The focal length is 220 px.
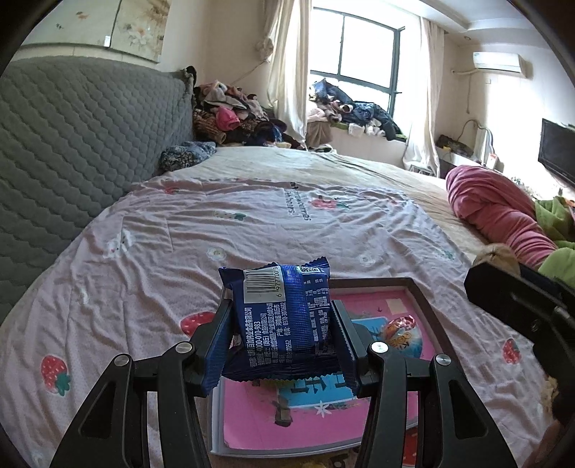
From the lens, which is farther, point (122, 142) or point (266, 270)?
point (122, 142)

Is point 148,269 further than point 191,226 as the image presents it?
No

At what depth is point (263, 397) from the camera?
0.198m

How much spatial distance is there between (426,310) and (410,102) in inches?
124.31

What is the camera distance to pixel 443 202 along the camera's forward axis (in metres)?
0.832

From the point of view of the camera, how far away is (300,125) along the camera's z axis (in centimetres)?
205.0

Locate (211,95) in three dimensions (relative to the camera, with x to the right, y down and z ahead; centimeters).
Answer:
(-57.8, -119.1, 139.2)

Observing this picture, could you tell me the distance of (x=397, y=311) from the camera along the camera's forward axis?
1.013 ft

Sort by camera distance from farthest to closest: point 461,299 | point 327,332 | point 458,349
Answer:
point 461,299
point 458,349
point 327,332

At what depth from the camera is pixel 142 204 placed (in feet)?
1.664

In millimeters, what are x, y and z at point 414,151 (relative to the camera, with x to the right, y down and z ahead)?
(1686, -1242, 2331)

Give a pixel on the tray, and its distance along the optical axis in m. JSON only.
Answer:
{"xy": [424, 310], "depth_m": 0.291}

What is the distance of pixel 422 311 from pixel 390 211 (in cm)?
40.4

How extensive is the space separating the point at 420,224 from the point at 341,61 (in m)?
3.141

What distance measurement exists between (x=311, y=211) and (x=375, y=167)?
2.897 feet

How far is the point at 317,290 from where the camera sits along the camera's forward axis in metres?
0.119

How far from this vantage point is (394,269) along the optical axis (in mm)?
382

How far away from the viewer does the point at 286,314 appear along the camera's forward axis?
0.109 m

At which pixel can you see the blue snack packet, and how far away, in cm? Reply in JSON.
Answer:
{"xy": [288, 324], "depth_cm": 10.6}
